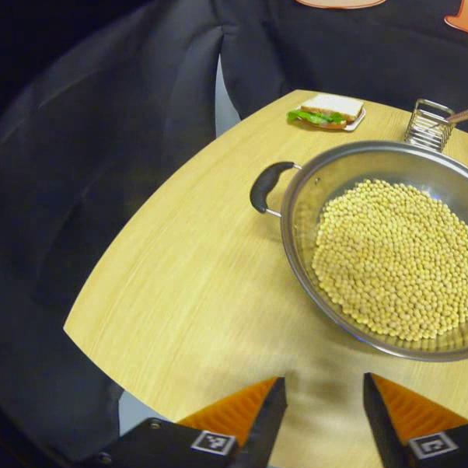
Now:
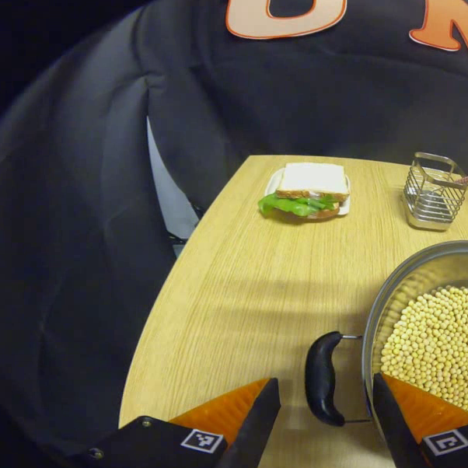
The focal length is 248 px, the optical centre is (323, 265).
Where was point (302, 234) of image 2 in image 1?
[311, 135]
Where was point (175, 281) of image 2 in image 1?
[210, 150]
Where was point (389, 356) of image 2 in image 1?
[334, 208]
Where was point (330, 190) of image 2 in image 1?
[342, 112]
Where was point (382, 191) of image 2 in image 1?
[392, 126]
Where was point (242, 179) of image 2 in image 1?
[283, 102]
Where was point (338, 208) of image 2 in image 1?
[345, 125]
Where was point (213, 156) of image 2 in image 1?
[268, 87]
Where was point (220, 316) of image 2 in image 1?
[231, 169]
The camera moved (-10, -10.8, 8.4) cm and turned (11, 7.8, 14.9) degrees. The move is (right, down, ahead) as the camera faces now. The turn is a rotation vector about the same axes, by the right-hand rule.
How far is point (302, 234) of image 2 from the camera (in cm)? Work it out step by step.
In image 1: (311, 135)
Lens distortion: too large to triangulate
Depth by eye ≈ 31.1 cm
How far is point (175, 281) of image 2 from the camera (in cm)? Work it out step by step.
In image 1: (210, 150)
Lens distortion: too large to triangulate
Depth by eye ≈ 24.6 cm
